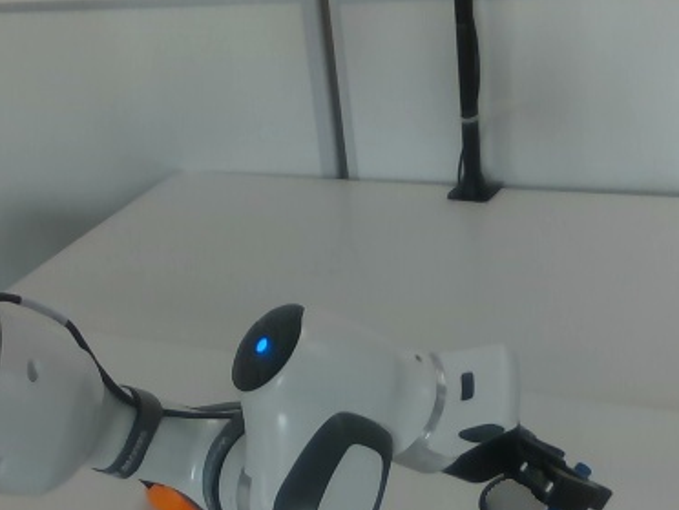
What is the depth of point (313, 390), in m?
0.75
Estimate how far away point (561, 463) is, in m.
0.90
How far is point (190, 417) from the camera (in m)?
0.83
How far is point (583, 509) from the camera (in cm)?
89.4
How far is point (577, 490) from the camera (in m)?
0.88
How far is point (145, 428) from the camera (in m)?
0.80
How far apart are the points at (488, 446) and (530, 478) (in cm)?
5.0
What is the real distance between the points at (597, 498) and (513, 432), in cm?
11.2
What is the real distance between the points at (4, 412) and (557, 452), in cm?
54.1
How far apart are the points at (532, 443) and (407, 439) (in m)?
0.14
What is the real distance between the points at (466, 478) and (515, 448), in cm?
4.5
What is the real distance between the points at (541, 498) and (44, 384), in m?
0.41
